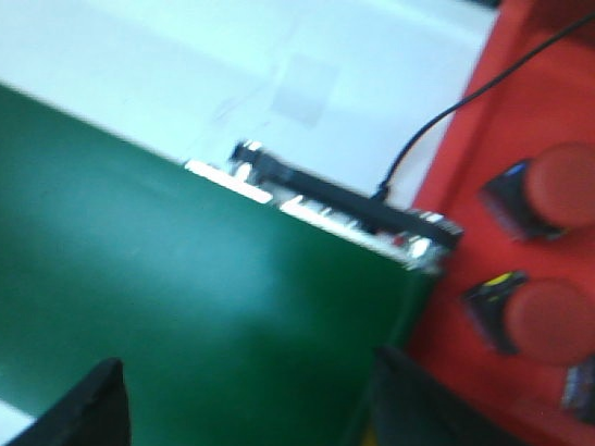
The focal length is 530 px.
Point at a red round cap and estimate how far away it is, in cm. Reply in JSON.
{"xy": [547, 314], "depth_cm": 22.1}
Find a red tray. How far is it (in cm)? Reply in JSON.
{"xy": [543, 108], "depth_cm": 30.0}
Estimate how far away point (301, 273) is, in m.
0.242
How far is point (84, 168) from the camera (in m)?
0.255
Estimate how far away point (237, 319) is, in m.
0.245
